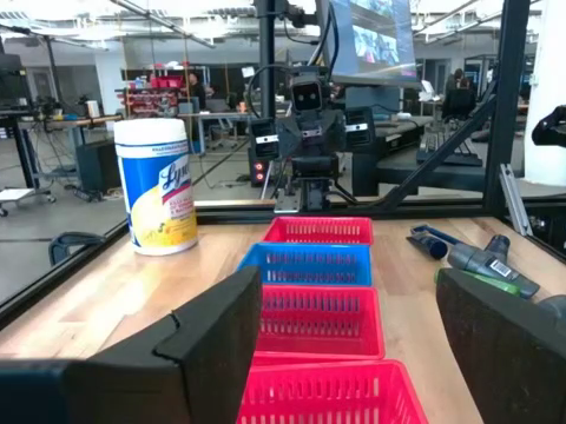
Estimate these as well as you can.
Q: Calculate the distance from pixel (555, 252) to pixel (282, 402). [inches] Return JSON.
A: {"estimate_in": 18.4}
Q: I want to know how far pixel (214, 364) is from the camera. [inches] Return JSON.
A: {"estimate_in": 2.8}
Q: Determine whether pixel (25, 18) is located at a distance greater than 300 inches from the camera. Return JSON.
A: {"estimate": false}
